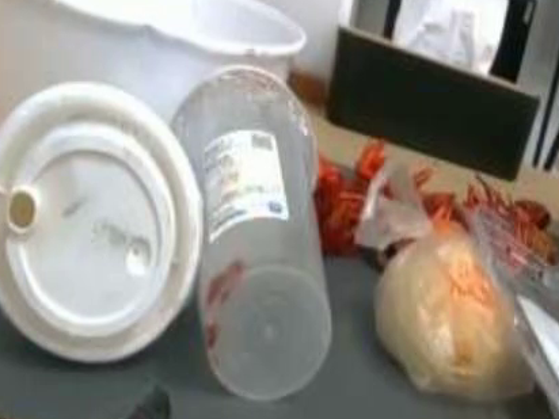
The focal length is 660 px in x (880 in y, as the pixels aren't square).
How far from the camera would you say pixel x=217, y=247 is in cm? A rough figure will do. Answer in a sentence. -> It's roughly 28cm from the lens.
Depth reading at pixel x=429, y=324 in cm? A rough figure will do. Answer in a sentence. -> I'd say 32cm.
Measure how far pixel x=69, y=71 and pixel x=130, y=99 are from each other. In cm, please. A rough figure will do. Answer in a sentence. -> That's roughly 13cm.
Estimate, in the real 3D scene, the distance from pixel x=280, y=400 to pixel x=217, y=247. In cm, please. A rough figure will do. Tell me briefly. -> 6cm
